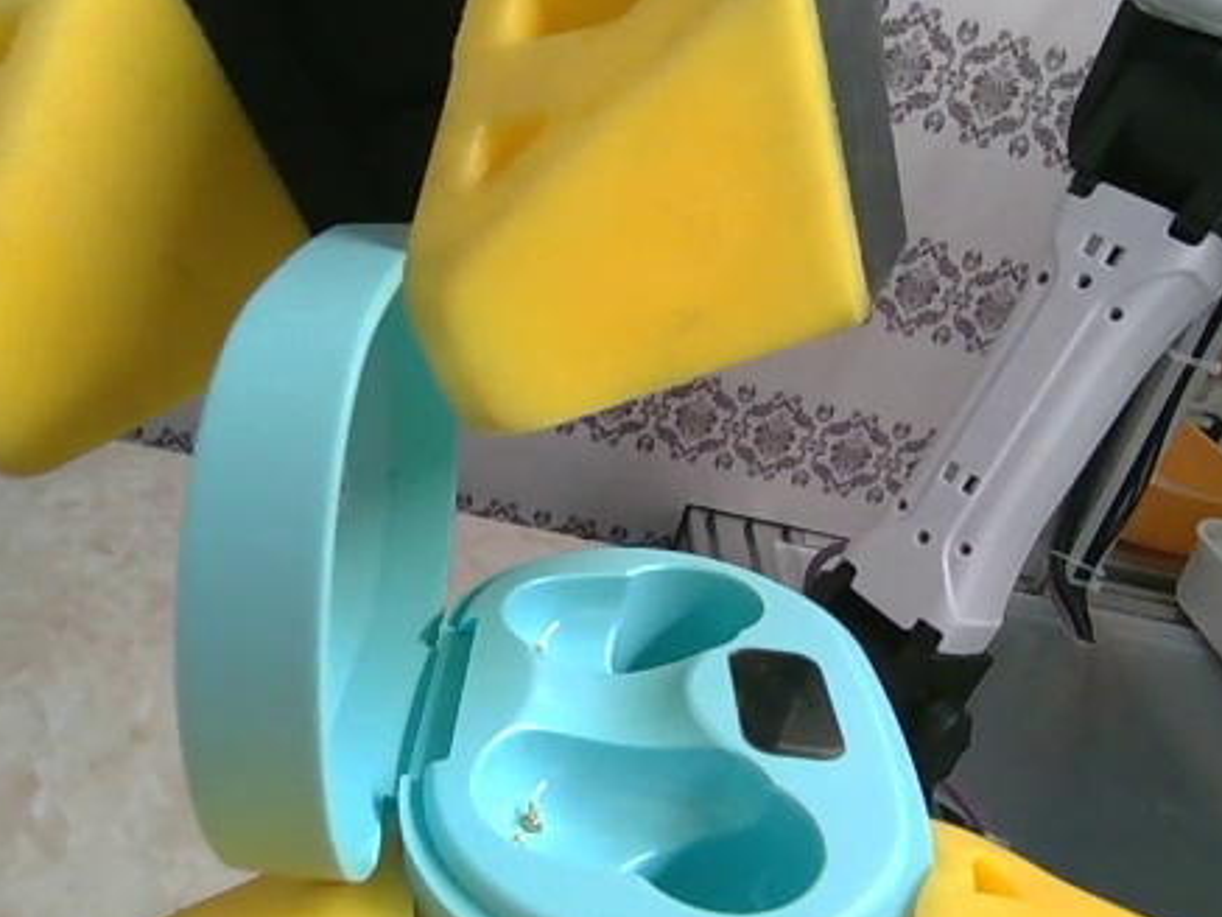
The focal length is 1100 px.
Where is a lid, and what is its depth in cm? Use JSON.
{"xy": [325, 462], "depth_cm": 6.0}
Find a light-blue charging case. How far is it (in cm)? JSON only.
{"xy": [636, 756], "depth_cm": 8.6}
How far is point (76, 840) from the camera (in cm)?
44.6
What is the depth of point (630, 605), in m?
0.111
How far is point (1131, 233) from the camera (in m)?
0.417
